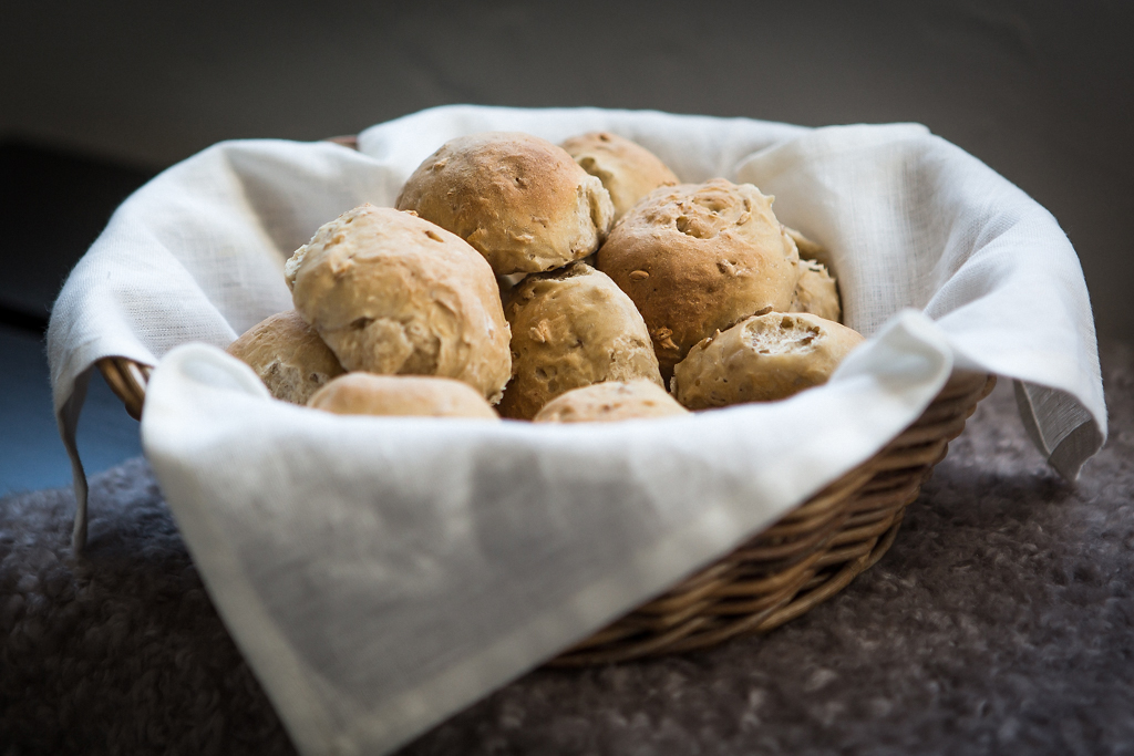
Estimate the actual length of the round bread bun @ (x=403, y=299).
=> 7.5cm.
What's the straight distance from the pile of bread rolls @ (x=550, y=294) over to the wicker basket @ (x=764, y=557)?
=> 13.8cm.
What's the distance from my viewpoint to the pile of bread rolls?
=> 44.8cm.
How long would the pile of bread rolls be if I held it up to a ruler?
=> 21.6cm.
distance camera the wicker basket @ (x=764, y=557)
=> 35.4cm.
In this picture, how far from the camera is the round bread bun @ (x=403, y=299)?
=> 38.9cm.
